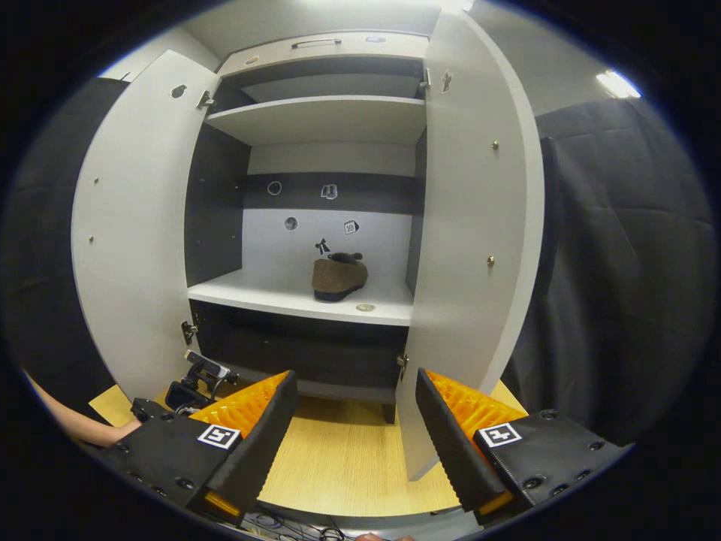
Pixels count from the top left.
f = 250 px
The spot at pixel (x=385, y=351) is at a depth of 62.0 cm.
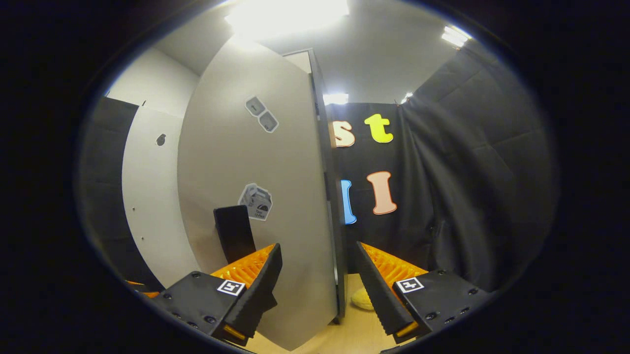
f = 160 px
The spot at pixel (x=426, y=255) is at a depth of 70.0 cm.
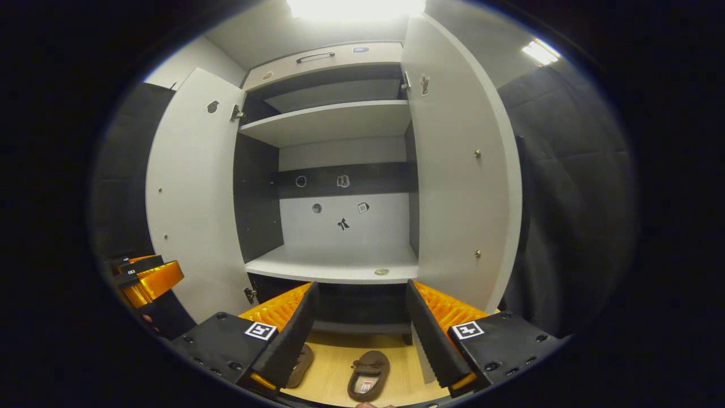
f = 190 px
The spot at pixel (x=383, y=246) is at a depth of 61.9 cm.
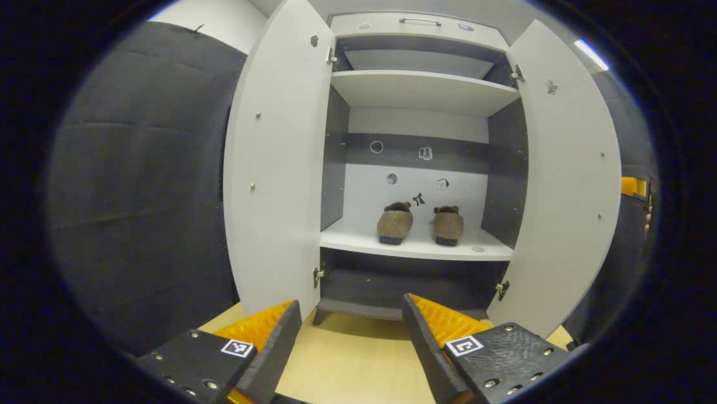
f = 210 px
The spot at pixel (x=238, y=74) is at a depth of 82.8 cm.
